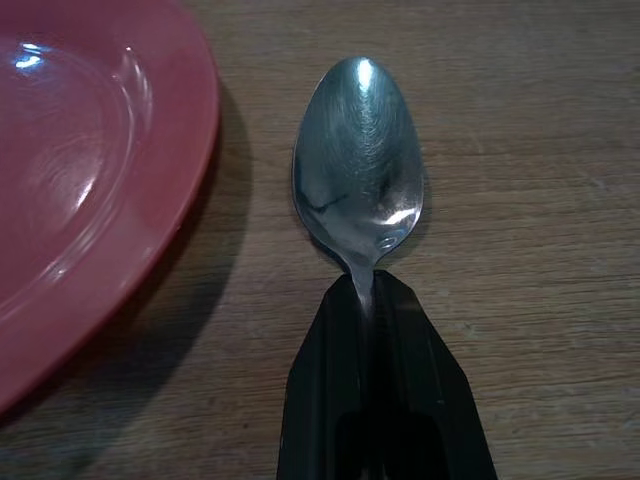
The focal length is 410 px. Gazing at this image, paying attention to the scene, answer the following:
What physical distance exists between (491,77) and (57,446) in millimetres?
161

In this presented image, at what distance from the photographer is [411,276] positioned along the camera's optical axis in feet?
0.340

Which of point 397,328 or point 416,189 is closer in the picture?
point 397,328

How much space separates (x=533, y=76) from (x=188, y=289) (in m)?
0.134

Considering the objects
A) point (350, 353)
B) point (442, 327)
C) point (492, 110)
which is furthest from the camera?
point (492, 110)

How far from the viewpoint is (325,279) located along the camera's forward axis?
0.102m

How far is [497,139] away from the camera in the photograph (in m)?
0.129

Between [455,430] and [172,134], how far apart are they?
0.312ft

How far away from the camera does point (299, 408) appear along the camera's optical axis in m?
0.068

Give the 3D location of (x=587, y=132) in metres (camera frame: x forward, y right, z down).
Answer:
(0.133, 0.087, -0.031)

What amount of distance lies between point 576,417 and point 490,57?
0.118 meters

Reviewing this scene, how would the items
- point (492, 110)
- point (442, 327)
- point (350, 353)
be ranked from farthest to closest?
point (492, 110), point (442, 327), point (350, 353)

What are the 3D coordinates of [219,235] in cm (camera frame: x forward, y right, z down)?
(10.9, -2.7, 0.2)

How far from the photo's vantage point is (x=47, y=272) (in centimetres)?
9.2

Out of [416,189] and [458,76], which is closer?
[416,189]

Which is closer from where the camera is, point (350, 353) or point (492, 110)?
point (350, 353)

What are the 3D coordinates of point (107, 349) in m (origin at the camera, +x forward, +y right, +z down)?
(0.093, -0.049, 0.028)

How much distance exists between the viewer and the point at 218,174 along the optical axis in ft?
0.384

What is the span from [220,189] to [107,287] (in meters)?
0.041

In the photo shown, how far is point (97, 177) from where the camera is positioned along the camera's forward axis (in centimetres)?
11.0

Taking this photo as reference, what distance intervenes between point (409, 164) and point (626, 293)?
6.6 cm

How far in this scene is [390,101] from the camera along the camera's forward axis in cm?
11.5

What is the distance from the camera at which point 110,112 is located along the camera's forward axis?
0.123 m
